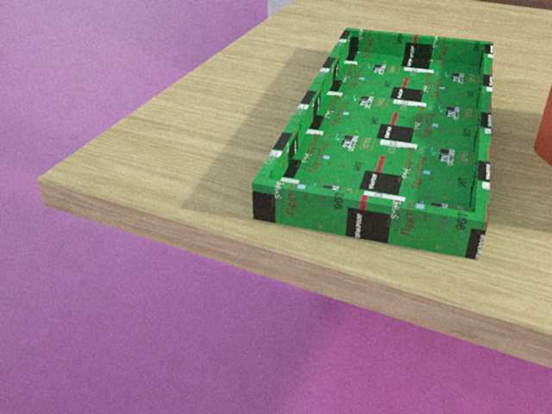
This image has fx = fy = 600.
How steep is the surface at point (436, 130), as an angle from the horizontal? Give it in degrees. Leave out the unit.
0

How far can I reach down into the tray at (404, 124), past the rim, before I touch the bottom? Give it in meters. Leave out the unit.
0.023

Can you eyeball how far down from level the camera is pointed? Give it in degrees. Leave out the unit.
36

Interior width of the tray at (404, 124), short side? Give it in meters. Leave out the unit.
0.141

